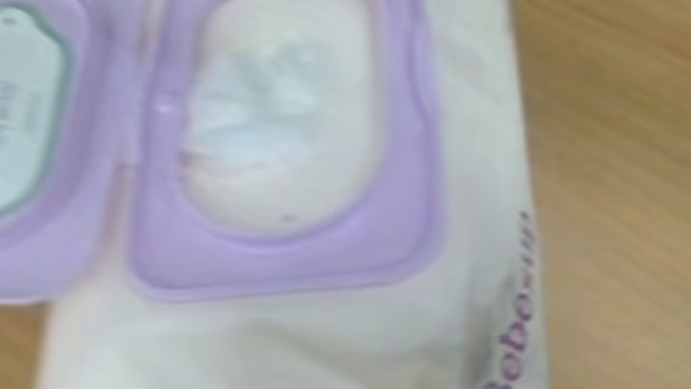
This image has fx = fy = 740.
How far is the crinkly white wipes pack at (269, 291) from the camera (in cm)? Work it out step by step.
Real size ≈ 10.7 cm
Edges: (53, 305), (540, 274)
Size in the image = sqrt((540 - 53)^2 + (305 - 274)^2) = 488 px
Depth = focal length * real size / size in the image = 740 * 10.7 / 488 = 16.2 cm
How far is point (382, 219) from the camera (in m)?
0.151
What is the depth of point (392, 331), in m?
0.142
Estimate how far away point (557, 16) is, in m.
0.295
